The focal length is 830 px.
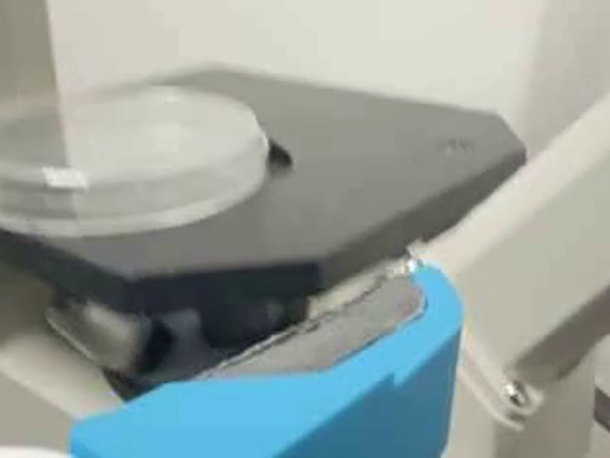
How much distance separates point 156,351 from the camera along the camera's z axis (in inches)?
11.10

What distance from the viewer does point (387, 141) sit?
0.945 feet

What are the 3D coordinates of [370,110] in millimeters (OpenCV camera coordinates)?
(26, -47, 326)

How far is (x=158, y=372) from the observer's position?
0.282m

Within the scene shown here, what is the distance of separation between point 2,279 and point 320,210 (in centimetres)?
16.1

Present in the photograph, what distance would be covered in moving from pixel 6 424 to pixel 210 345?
0.361ft

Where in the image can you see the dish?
(106, 152)

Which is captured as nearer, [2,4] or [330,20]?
[2,4]

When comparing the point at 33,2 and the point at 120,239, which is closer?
the point at 120,239

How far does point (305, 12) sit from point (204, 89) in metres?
0.165

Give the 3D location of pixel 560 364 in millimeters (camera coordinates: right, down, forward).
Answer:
(66, 35, 217)

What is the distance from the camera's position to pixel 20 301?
340 millimetres

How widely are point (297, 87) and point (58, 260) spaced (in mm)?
178

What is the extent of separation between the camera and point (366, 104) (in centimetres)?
33.5

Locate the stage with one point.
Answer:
(372, 172)

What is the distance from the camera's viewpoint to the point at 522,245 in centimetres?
20.4

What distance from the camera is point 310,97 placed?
1.141ft

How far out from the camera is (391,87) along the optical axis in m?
0.484
